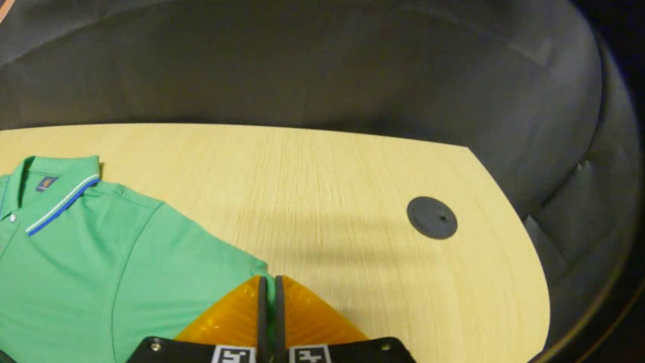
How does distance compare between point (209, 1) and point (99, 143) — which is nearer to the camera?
point (209, 1)

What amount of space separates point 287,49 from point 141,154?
8.15 inches

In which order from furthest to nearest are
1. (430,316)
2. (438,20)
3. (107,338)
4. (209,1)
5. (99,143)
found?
1. (99,143)
2. (438,20)
3. (209,1)
4. (430,316)
5. (107,338)

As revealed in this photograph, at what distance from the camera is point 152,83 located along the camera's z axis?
0.229 metres

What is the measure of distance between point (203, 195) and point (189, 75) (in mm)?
165

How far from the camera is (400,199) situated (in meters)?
0.230

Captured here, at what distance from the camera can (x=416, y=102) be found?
11.15 inches

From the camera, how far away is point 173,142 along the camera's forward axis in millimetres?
242

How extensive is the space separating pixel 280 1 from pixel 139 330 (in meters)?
0.331

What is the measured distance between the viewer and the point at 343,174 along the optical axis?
0.244 metres

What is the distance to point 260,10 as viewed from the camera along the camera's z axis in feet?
0.606

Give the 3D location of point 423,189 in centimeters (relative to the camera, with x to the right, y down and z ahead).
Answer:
(10.6, 1.0, 24.3)

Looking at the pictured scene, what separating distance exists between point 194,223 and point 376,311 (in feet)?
0.511

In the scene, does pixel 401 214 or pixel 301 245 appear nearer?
pixel 301 245

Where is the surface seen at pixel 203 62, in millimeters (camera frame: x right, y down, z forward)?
(-124, -151, 222)

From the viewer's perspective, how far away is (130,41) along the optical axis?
17.9 cm

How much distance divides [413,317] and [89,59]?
0.474 meters

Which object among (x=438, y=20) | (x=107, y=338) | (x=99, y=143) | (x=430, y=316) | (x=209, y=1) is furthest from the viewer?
(x=99, y=143)

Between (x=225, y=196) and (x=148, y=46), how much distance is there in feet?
0.727

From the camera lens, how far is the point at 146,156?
0.711 feet

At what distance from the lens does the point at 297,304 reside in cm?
10.8

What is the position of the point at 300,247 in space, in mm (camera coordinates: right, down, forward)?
(-14, 56, 177)

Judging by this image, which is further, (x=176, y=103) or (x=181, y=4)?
(x=176, y=103)
